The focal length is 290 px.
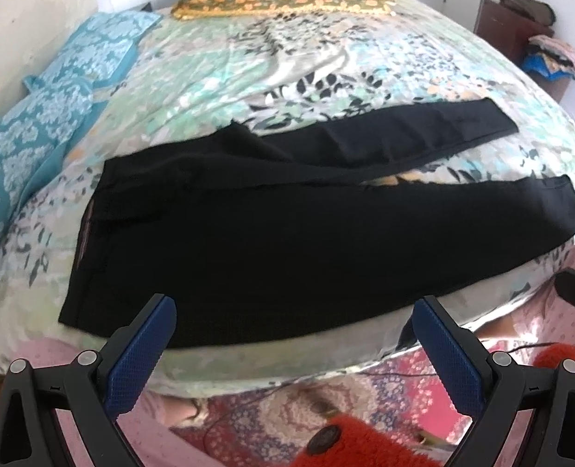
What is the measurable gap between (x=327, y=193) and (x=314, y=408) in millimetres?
558

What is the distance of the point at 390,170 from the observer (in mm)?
437

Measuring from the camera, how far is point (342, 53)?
0.679m

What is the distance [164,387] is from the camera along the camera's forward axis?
12.53 inches

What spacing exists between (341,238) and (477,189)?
0.261 meters

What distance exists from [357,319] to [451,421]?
0.619m

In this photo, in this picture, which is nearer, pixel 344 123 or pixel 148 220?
pixel 148 220

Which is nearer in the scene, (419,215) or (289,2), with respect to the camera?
(419,215)

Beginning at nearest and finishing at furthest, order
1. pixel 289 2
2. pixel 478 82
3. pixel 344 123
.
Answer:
pixel 344 123, pixel 478 82, pixel 289 2

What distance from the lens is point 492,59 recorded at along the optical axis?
69.2 cm

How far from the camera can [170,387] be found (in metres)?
0.320

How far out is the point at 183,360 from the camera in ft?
0.995

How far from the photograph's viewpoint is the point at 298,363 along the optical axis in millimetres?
304

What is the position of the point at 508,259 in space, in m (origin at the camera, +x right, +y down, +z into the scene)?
(0.322, 0.044, 0.328)

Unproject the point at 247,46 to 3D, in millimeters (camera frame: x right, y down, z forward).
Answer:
(-131, -595, 767)

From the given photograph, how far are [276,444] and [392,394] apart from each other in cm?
32.5

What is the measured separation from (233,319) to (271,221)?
14.1cm

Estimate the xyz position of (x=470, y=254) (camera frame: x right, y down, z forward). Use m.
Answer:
(0.254, 0.033, 0.339)

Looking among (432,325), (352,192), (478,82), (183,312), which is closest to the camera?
(432,325)

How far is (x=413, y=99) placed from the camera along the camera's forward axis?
55.6 centimetres

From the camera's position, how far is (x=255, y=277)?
345 millimetres

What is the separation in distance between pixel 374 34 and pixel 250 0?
52.3 cm

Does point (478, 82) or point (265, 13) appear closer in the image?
point (478, 82)
